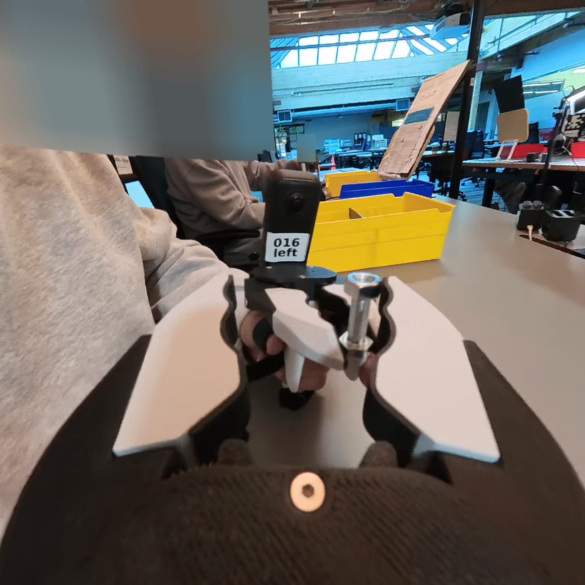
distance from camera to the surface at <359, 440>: 23 cm.
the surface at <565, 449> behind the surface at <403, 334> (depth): 11 cm.
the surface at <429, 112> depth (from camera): 113 cm.
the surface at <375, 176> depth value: 145 cm.
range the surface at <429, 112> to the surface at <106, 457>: 144 cm.
